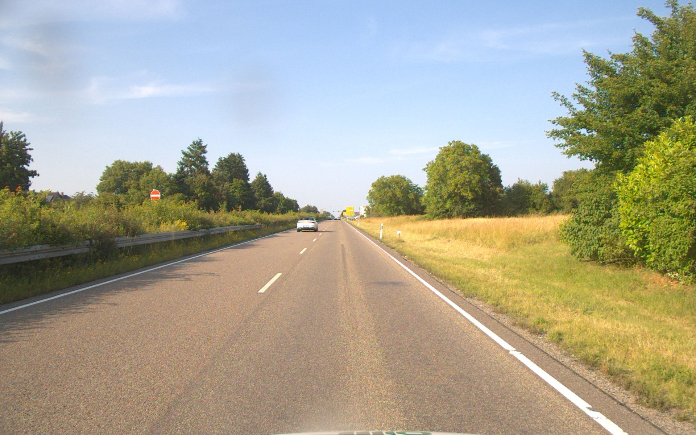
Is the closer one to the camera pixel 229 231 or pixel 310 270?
pixel 310 270

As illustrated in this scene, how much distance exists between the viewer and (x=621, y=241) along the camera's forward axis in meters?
15.0

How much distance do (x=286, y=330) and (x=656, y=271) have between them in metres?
10.7

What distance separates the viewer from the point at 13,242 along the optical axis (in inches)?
434

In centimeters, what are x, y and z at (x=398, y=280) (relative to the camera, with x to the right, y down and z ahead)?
(110, 155, 1443)

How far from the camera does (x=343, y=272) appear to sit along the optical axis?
639 inches

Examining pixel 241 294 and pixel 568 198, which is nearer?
pixel 241 294

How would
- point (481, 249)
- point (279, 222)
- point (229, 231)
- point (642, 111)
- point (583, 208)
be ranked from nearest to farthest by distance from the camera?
point (642, 111) < point (583, 208) < point (481, 249) < point (229, 231) < point (279, 222)

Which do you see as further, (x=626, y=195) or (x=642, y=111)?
(x=642, y=111)

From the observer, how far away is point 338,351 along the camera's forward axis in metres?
6.70

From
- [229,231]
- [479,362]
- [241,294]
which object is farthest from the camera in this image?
[229,231]

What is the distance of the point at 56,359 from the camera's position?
20.2 feet

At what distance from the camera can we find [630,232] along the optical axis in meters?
13.9

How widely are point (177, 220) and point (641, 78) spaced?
18.3 meters

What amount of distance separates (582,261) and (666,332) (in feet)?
35.0

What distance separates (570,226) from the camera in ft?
57.7

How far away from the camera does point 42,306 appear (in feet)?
32.2

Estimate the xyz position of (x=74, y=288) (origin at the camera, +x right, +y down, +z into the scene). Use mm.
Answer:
(-5896, 1486, 12344)

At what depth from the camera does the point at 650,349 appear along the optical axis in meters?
6.99

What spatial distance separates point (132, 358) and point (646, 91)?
15.1m

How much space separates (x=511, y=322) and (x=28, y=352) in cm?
663

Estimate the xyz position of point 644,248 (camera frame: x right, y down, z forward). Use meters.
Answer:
(6.91, 0.78, 13.90)

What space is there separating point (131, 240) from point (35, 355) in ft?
40.7
